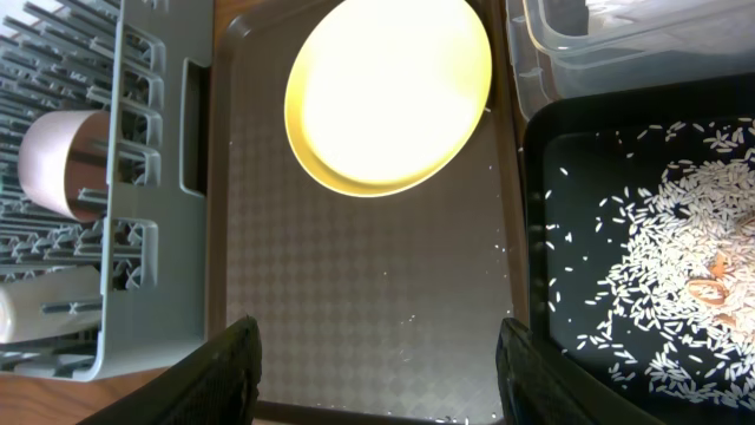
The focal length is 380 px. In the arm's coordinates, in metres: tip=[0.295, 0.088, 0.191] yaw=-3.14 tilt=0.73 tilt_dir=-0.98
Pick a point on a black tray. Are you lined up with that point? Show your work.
Black tray: at (564, 145)
Spot straight below the gripper: (499, 301)
Error right in the picture ≈ 0.049 m
Error up in the picture ≈ 0.107 m
Picture right, in the arm's axes = (cos(yaw), sin(yaw)) = (cos(-3.14), sin(-3.14)) = (-1.000, -0.002)
Picture up, in the arm's axes = (-sin(yaw), cos(yaw)) = (0.002, -1.000)
Move = error right × picture right + error up × picture up = 0.049 × (-1.000, -0.002) + 0.107 × (0.002, -1.000) = (-0.049, -0.107) m
Goal = tip + move = (0.295, 0.088) + (-0.049, -0.107) = (0.246, -0.019) m
Length of the move = √((-0.049)² + (-0.107)²) = 0.118 m
Lined up (within 0.02 m)? 0.118 ≥ 0.02, so no
